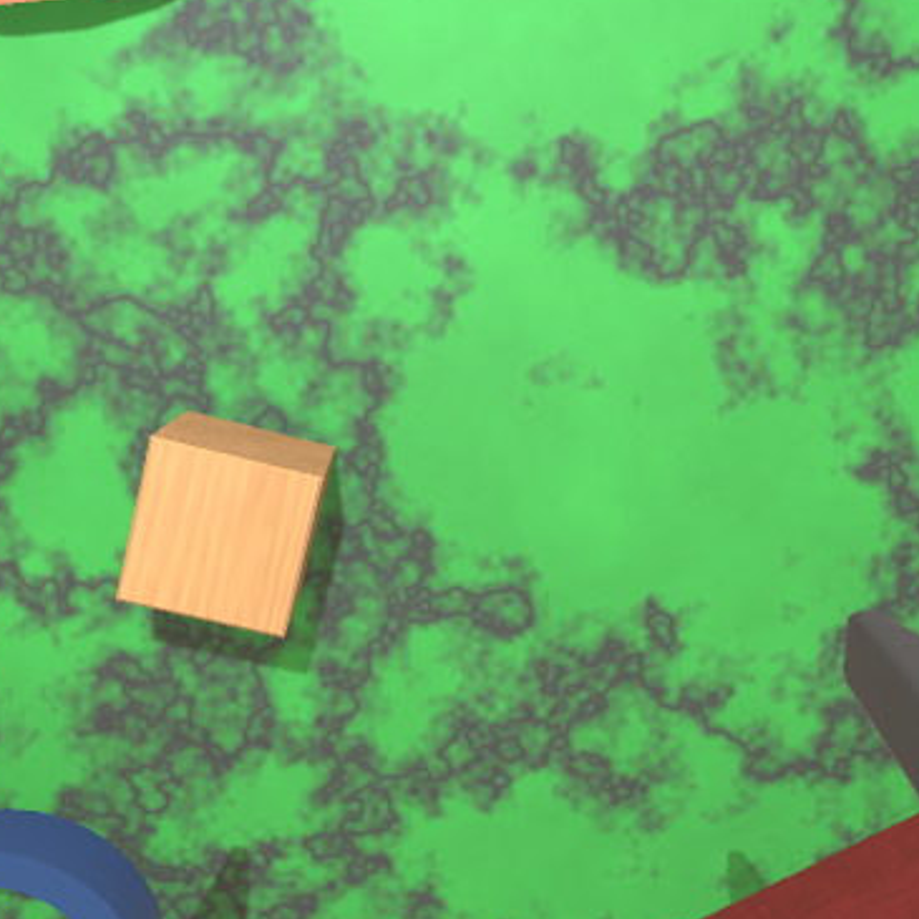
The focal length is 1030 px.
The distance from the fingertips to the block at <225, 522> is 16.3 cm.
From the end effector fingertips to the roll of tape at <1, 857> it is 25.4 cm.
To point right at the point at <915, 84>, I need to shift 13.9 cm right and 7.2 cm up.
